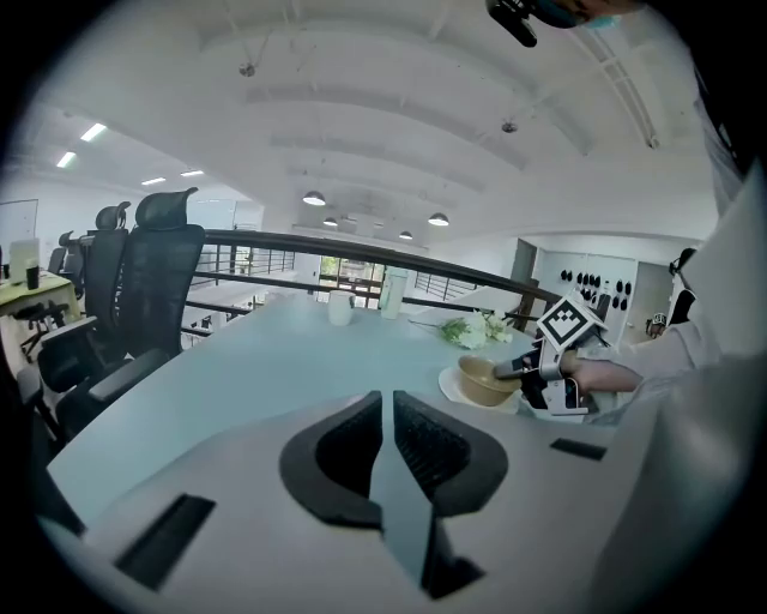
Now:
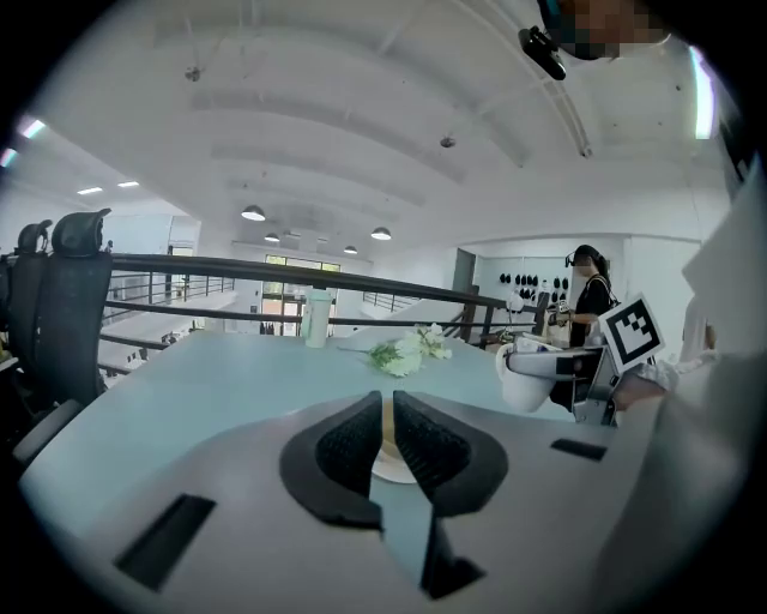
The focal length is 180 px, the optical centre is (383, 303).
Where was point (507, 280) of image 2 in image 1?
[568, 277]
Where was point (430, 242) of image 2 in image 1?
[489, 231]
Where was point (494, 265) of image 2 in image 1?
[556, 260]
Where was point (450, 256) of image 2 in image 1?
[509, 245]
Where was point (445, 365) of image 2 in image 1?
[505, 347]
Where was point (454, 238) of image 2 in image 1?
[515, 227]
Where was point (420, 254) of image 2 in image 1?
[477, 243]
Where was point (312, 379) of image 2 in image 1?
[394, 341]
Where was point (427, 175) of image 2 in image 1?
[487, 161]
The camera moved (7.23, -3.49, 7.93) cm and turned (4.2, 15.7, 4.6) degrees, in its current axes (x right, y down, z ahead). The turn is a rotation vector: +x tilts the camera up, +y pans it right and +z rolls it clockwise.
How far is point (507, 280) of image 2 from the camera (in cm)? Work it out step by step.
In image 1: (568, 277)
Lens distortion: too large to triangulate
Depth by eye ≈ 431.4 cm
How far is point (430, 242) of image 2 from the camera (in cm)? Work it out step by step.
In image 1: (489, 231)
Lens distortion: too large to triangulate
Depth by eye ≈ 441.2 cm
